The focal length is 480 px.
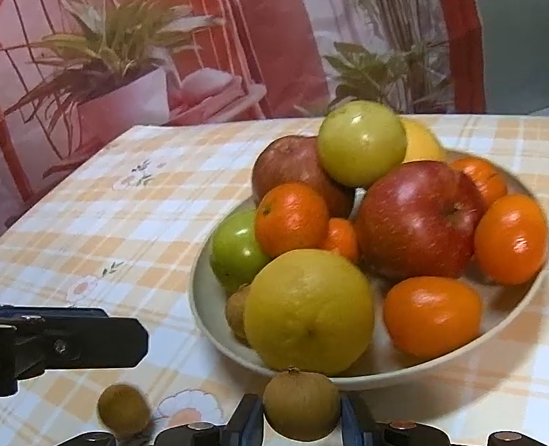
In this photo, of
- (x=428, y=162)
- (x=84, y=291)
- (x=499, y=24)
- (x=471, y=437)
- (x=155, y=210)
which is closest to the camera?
(x=471, y=437)

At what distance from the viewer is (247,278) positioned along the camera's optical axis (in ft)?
0.816

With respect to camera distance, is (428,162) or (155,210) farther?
(155,210)

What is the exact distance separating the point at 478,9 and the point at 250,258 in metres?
0.896

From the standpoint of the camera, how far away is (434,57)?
87.9 centimetres

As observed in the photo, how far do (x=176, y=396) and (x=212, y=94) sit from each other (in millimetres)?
598

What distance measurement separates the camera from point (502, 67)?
127.7 centimetres

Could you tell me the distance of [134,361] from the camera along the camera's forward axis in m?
0.165

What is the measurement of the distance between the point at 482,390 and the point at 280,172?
16.0cm

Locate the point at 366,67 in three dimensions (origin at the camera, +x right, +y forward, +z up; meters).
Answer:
(0.164, 0.839, 0.287)

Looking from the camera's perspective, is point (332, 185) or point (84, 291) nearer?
point (332, 185)

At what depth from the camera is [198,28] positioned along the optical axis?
69.6 centimetres

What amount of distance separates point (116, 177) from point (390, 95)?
565 mm

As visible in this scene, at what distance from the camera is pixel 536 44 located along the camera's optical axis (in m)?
1.262

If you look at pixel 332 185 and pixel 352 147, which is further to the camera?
pixel 332 185

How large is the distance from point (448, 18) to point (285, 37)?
0.350 meters

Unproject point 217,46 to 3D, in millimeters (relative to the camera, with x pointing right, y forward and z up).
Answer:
(-91, 721, 281)

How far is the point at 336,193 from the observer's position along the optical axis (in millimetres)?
269

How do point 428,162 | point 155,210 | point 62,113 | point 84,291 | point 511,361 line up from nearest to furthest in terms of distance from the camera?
point 511,361 < point 428,162 < point 84,291 < point 155,210 < point 62,113

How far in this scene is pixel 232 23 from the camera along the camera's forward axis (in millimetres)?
717

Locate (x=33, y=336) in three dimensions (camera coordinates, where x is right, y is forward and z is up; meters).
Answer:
(-0.073, 0.129, -0.032)

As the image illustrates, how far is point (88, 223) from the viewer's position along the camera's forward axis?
1.457ft

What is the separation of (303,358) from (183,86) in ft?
2.033
